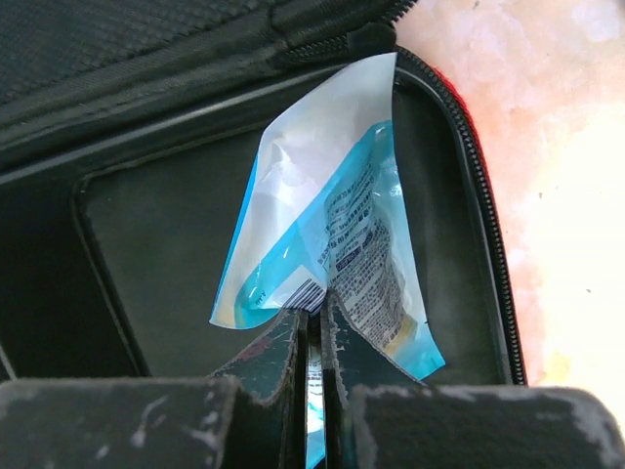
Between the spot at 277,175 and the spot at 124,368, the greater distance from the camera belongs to the spot at 124,368.
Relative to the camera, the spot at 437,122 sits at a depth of 0.193 meters.
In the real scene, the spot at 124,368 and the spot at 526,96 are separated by 0.291 meters, point to point.
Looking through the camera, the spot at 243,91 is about 0.140 meters away.
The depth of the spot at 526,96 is 0.186 meters.
